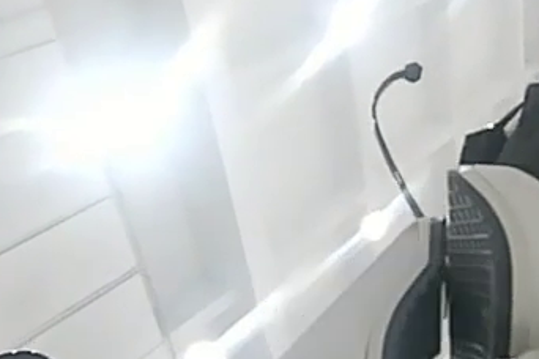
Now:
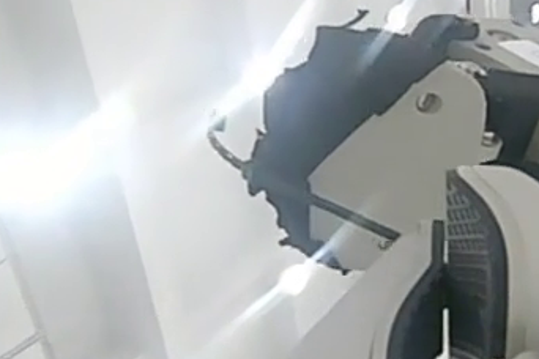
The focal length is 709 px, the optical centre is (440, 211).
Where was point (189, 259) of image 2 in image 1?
[277, 202]
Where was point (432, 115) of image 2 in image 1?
out of view
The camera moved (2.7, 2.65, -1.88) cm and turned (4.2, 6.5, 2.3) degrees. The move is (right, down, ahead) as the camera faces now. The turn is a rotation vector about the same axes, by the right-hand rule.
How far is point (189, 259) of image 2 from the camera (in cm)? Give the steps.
Same point in image 1: (277, 202)
Lens distortion: small
With the camera's turn undone = (277, 202) rotated by (-4.2, -6.5, -2.3) degrees = (190, 263)
Parallax in y = 263 - 259 = 4 px, too small to triangulate
Depth by eye: about 556.0 cm
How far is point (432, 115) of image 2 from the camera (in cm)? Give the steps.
Same point in image 1: out of view, so can't triangulate
Depth by eye: about 15.6 cm
